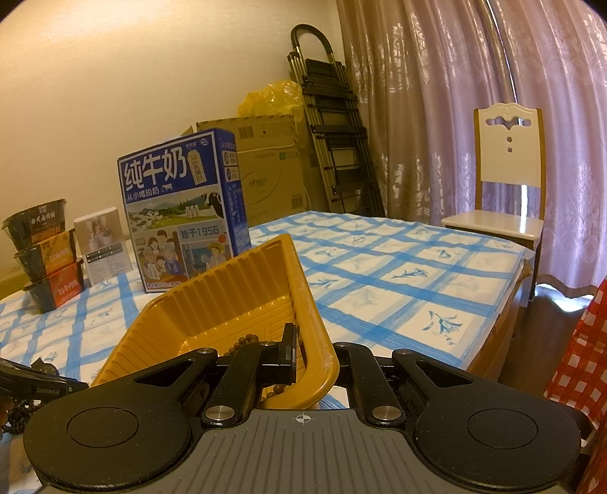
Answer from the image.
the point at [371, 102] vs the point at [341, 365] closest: the point at [341, 365]
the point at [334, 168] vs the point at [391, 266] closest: the point at [391, 266]
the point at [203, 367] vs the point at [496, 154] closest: the point at [203, 367]
